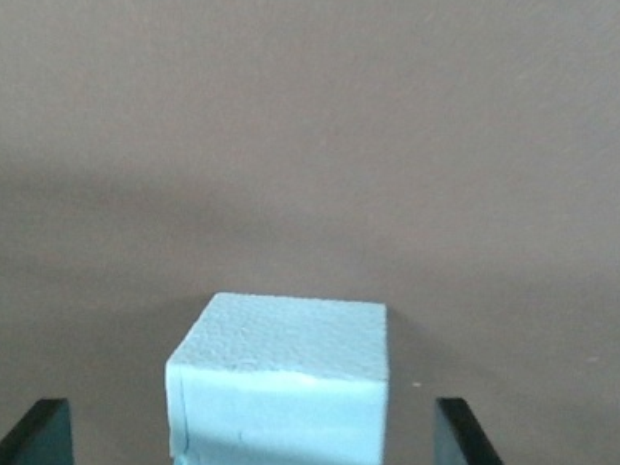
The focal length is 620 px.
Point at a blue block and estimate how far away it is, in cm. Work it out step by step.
Pixel: (274, 379)
Edges: (171, 432), (382, 443)
Size in the image = √((382 − 171)² + (443 − 432)²) = 211 px
Actual size ≈ 5.3 cm
Depth = focal length × actual size / size in the image = 620 × 5.3 / 211 = 15.6 cm
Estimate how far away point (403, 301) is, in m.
0.210
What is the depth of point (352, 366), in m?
0.158
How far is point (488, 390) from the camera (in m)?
0.212
